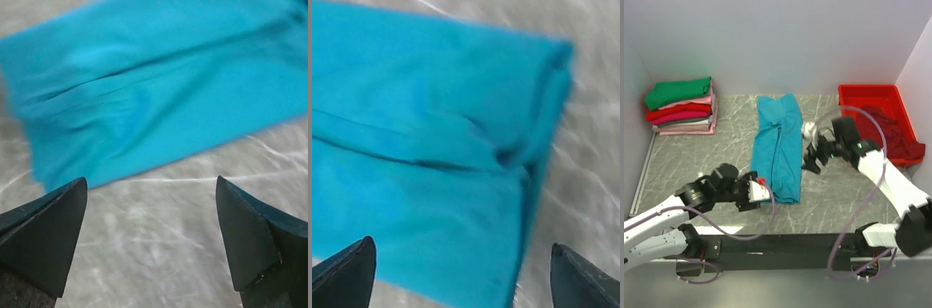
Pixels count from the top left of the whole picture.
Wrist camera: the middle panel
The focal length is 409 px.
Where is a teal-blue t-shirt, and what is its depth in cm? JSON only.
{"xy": [355, 118], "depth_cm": 33.7}
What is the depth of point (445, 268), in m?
0.303
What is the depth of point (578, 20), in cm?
30.2
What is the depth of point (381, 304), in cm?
32.0
